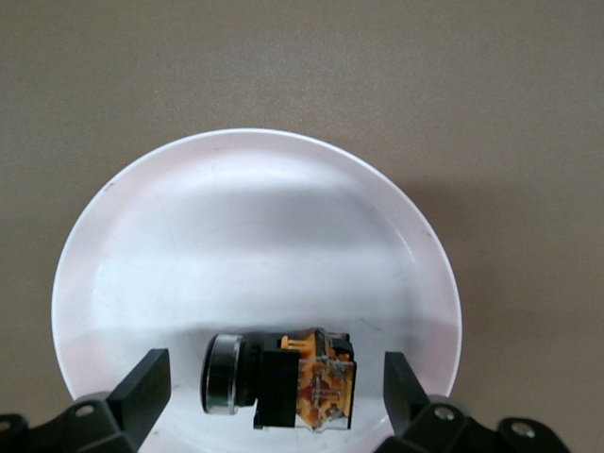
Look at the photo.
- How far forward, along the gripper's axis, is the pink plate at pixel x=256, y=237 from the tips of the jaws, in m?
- 0.016 m
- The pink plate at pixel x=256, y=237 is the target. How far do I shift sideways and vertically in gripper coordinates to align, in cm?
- 1.2 cm to the left, then 5.4 cm up
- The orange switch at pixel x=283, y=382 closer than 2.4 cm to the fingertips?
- yes
